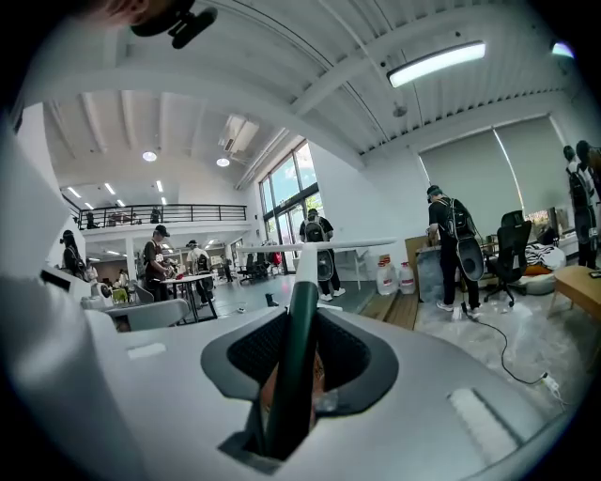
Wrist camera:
1. Is the distance from the camera to pixel <341, 114> greater than the distance to pixel <368, 285>? Yes or no?
No.
2. How far away from the viewer does pixel <418, 185> sit? Report lengths in cm.
203 cm.
3. So which is further, pixel <363, 114> or pixel <389, 192>?
Pixel <389, 192>.
4. In this picture, how far from the camera is pixel <404, 139>? Report lengths in cm.
199 cm.
5. Could you estimate how far pixel <269, 177> is from the camera? Report lengths in cm.
591 cm.
6. distance from pixel <363, 114> to pixel <418, 185>? Report lengths in cm.
154 cm.
